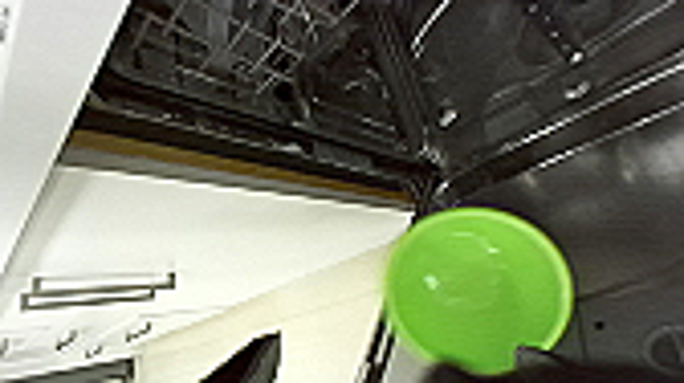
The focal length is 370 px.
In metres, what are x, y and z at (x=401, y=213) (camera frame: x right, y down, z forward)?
(0.122, 0.046, 0.752)

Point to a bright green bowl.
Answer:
(478,291)

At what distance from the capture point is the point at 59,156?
30.9 centimetres

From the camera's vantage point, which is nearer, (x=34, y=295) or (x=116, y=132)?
(x=116, y=132)

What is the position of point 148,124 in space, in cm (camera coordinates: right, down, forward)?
(-18.9, -6.6, 36.1)

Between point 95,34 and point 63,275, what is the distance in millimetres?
520

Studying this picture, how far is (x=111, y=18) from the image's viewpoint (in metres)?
0.177

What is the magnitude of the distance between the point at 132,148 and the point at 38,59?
0.589 ft

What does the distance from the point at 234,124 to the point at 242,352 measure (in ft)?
1.211

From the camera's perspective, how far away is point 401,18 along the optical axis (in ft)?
2.746

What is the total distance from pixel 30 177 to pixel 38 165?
0.020 meters

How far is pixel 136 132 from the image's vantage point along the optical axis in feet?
1.181

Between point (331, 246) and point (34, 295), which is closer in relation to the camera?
point (34, 295)

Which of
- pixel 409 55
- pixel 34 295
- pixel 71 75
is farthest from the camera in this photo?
pixel 409 55

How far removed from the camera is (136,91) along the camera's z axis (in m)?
0.355

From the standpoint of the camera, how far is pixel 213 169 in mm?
415

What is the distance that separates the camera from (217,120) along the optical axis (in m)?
0.420

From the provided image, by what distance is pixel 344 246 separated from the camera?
2.903ft
